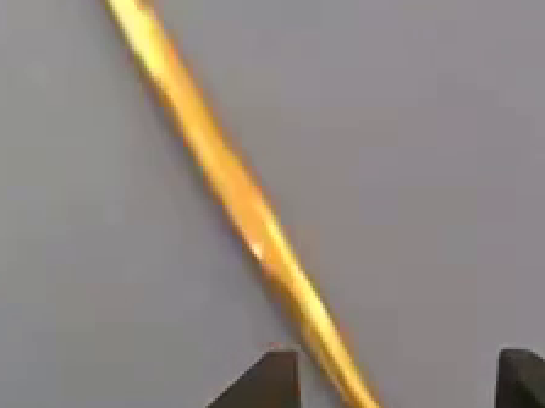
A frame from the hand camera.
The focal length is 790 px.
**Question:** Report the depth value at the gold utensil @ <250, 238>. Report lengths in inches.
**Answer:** 6.8 in

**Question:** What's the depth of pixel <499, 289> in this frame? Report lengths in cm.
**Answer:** 17.0 cm

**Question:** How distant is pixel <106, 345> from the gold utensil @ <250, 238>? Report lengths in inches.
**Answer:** 1.5 in

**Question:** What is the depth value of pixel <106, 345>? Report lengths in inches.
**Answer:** 6.5 in

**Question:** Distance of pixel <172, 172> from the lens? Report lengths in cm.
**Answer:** 17.8 cm

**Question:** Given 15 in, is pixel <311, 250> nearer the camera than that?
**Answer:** Yep

